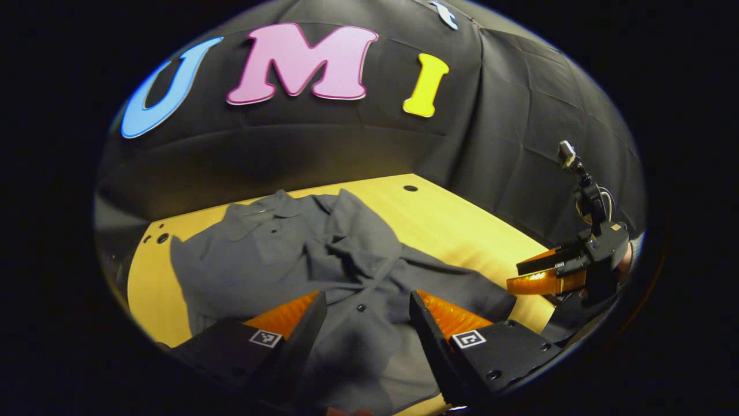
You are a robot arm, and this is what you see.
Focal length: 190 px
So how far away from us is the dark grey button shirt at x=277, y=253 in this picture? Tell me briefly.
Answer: I'd say 295 mm.
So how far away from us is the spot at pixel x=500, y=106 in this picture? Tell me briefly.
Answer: I'd say 458 mm.
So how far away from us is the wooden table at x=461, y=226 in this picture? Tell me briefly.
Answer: I'd say 427 mm.
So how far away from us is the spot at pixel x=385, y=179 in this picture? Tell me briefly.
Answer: I'd say 659 mm.
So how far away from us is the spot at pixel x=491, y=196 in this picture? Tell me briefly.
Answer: I'd say 699 mm.
